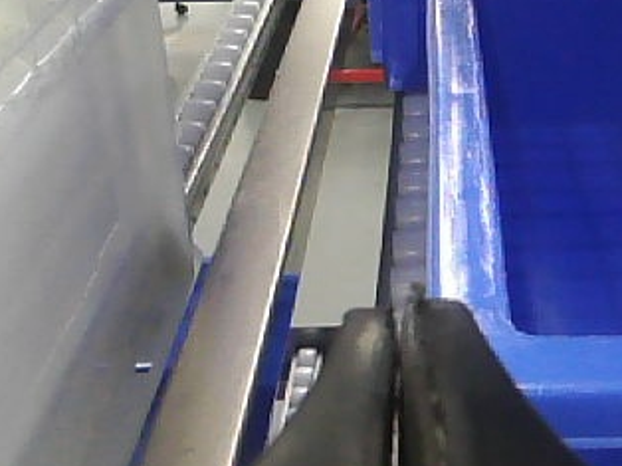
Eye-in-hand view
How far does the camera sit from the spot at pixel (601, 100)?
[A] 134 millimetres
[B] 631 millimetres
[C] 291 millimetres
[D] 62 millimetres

[B]

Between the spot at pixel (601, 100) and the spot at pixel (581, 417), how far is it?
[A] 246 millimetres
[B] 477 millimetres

[B]

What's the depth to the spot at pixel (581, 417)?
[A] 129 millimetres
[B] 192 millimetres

[B]

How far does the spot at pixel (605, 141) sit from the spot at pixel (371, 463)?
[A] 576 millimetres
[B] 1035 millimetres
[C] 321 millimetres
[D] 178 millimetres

[A]

